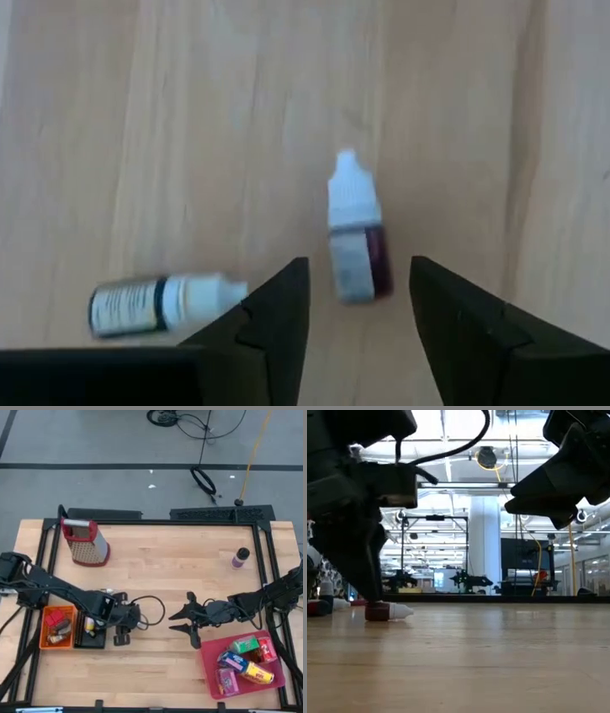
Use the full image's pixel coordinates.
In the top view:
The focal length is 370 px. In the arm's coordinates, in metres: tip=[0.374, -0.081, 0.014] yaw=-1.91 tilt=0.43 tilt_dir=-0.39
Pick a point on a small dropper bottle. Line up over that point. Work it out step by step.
Small dropper bottle: pixel (355, 243)
Going straight down, the gripper lands at: (357, 268)
Gap right in the picture ≈ -0.001 m
Gap up in the picture ≈ 0.008 m
Picture right, in the arm's axes = (cos(yaw), sin(yaw)) = (cos(-1.91), sin(-1.91)) = (-0.333, -0.943)
Picture up, in the arm's axes = (-sin(yaw), cos(yaw)) = (0.943, -0.333)
Move = gap right × picture right + gap up × picture up = -0.001 × (-0.333, -0.943) + 0.008 × (0.943, -0.333) = (0.008, -0.002) m
Target = tip + move = (0.374, -0.081) + (0.008, -0.002) = (0.382, -0.083) m
Distance to move = √(0.008² + (-0.002)²) = 0.008 m
Already lined up (within 0.02 m)? 0.008 < 0.02, so yes
